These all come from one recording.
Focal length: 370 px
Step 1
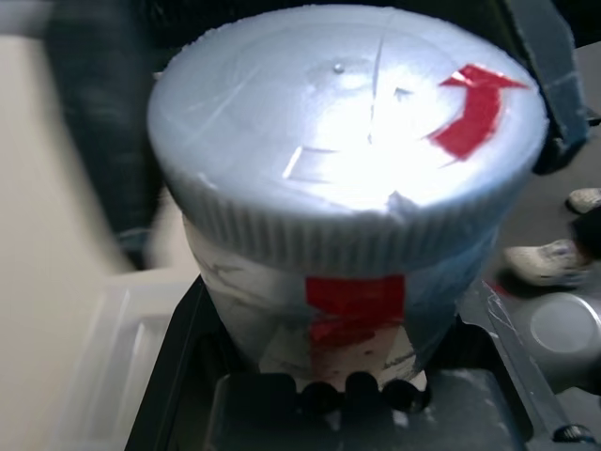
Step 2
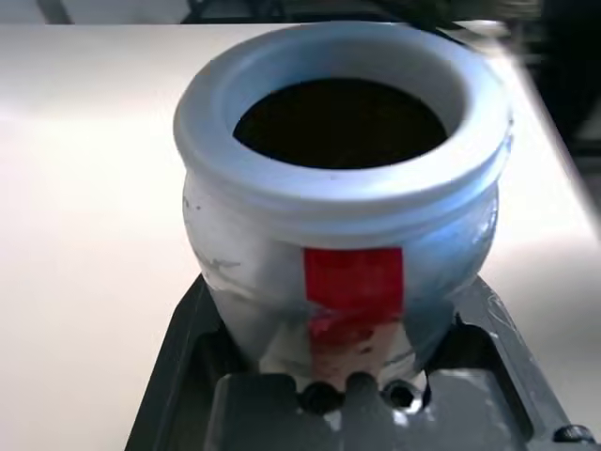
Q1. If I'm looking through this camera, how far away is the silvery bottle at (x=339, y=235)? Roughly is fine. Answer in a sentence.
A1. The distance between the camera and the silvery bottle at (x=339, y=235) comes out to 52 millimetres.

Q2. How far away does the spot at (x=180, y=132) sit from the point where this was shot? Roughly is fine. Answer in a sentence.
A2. The range from the camera to the spot at (x=180, y=132) is 57 millimetres.

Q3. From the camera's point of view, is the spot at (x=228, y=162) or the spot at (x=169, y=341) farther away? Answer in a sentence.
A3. Comparing the spot at (x=169, y=341) with the spot at (x=228, y=162), the object at greater depth is the spot at (x=169, y=341).

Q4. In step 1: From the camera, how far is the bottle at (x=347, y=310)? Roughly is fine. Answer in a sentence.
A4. Measured from the camera, the bottle at (x=347, y=310) is 61 millimetres away.

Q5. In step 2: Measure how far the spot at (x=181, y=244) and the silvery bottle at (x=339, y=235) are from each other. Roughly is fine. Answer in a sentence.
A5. Between the spot at (x=181, y=244) and the silvery bottle at (x=339, y=235), the distance is 242 millimetres.

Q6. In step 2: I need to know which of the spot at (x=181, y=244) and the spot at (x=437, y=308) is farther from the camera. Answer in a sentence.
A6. Of the spot at (x=181, y=244) and the spot at (x=437, y=308), the one with the larger depth is the spot at (x=181, y=244).

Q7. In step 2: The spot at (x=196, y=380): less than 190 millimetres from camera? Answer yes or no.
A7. Yes

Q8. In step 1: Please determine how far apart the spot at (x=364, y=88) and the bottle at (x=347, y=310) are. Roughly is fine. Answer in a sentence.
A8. distance from the spot at (x=364, y=88) to the bottle at (x=347, y=310) is roughly 36 millimetres

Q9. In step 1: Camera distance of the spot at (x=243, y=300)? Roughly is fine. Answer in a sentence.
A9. The estimated depth of the spot at (x=243, y=300) from the camera is 66 millimetres.

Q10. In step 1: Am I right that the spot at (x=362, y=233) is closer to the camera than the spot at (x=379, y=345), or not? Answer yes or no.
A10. Yes

